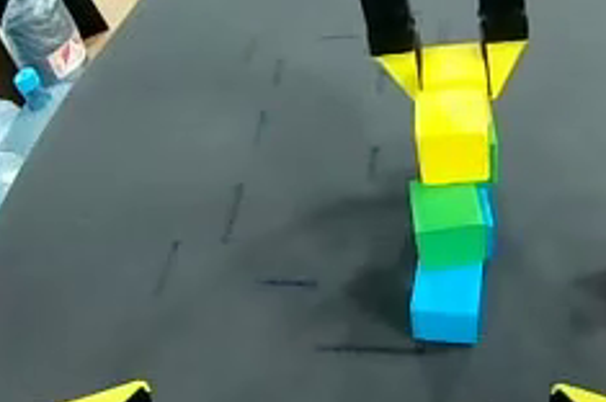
1. Does a 1 cm opening suffice to grasp the green cube located at x=452, y=215 across its width? (yes/no)
No.
2. width check, the blue cube located at x=444, y=310 vs 1 cm: is it wider
(yes/no)
Yes.
3. At what distance from the camera does the green cube located at x=452, y=215 appear? Report lengths in centimetres. Round it. Leave out the unit.
23
4. Let me check the distance from the blue cube located at x=444, y=310 to the green cube located at x=452, y=215. Report lengths in centimetres. Round it. Leave out the unit.
4
